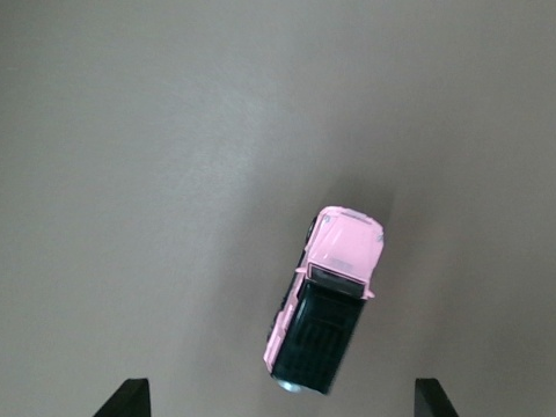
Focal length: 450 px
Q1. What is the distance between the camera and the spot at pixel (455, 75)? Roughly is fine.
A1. About 32 centimetres

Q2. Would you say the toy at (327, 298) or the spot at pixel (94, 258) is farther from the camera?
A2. The spot at pixel (94, 258)

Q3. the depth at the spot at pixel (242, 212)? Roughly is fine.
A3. About 33 centimetres

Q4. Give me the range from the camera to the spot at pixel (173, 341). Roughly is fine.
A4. About 34 centimetres

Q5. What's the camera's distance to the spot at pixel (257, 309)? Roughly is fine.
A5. About 34 centimetres

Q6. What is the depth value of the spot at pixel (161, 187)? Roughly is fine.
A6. About 33 centimetres

